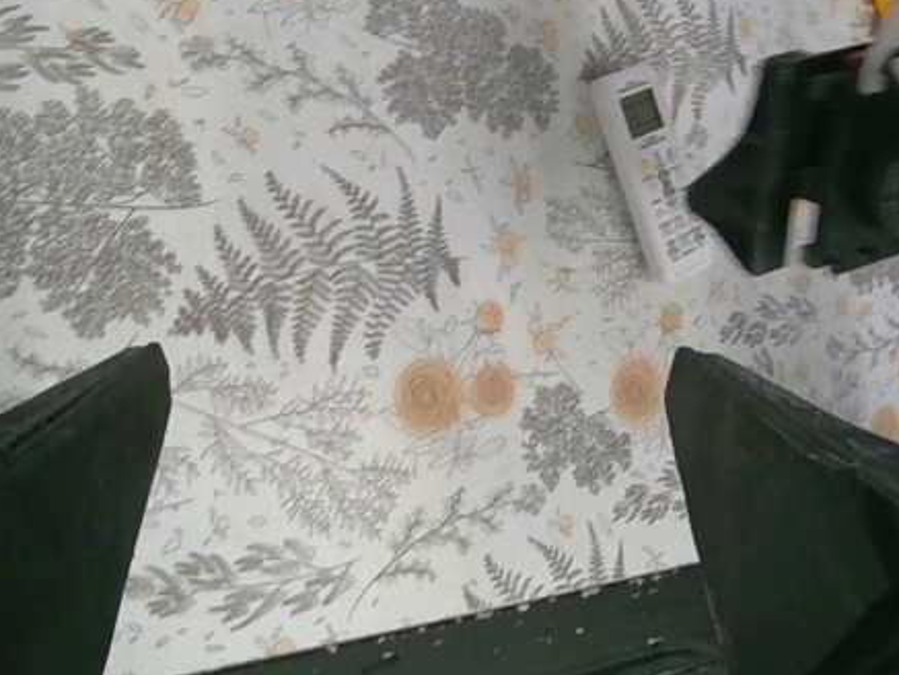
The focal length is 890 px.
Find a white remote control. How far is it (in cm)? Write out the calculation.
Location: (679, 247)
Edge pixels: (621, 73), (688, 274)
Apparent size = sqrt((688 - 621)^2 + (274 - 73)^2) = 212 px
Real size: about 12.8 cm
Depth = focal length * real size / apparent size = 890 * 12.8 / 212 = 53.7 cm
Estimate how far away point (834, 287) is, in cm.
64.7
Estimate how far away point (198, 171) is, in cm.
40.7
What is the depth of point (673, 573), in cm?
53.7
